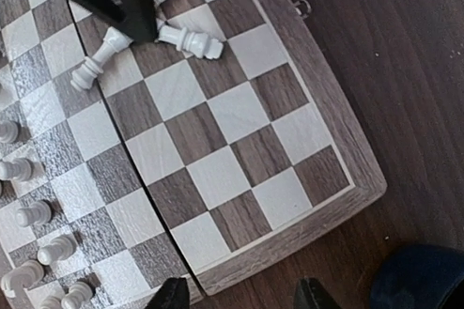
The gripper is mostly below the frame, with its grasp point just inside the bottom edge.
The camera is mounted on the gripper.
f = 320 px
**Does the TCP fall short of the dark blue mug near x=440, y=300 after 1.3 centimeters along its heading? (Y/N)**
Y.

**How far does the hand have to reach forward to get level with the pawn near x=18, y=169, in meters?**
0.080 meters.

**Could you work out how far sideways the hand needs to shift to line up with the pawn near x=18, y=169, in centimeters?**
Left: 14.1 centimeters.

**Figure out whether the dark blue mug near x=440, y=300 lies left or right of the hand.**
Right.

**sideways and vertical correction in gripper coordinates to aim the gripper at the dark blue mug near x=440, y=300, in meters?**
Right: 0.116 meters, then down: 0.062 meters.

